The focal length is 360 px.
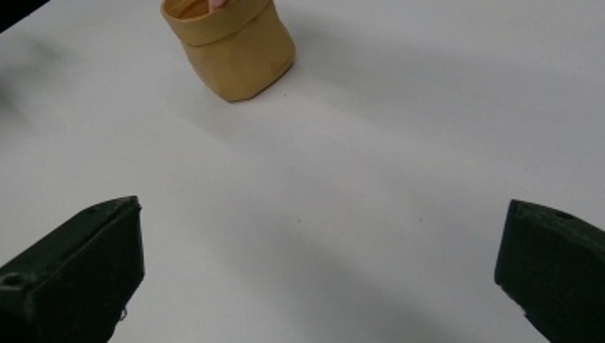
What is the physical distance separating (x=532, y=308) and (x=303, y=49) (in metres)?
0.277

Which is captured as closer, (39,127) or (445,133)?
(445,133)

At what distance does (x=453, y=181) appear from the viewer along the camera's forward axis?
216 mm

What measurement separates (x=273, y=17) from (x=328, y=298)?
19.8 cm

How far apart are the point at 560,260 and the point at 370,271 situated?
0.417 feet

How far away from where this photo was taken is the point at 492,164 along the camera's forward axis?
0.711 ft

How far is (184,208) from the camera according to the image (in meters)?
0.247

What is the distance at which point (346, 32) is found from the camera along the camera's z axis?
318 mm

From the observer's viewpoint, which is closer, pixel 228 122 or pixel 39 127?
pixel 228 122

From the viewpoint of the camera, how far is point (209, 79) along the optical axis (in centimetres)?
27.9

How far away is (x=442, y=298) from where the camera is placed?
7.11 inches

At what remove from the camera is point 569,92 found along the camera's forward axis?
0.235 m

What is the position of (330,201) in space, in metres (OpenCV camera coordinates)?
(0.017, 0.019, 0.226)

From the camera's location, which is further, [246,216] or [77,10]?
[77,10]

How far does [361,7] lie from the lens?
334 millimetres

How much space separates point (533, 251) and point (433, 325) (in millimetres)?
110

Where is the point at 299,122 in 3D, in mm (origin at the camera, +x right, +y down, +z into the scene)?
(-2, -36, 269)

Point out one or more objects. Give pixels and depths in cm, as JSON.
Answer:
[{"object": "pouch", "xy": [231, 39], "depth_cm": 25.1}]
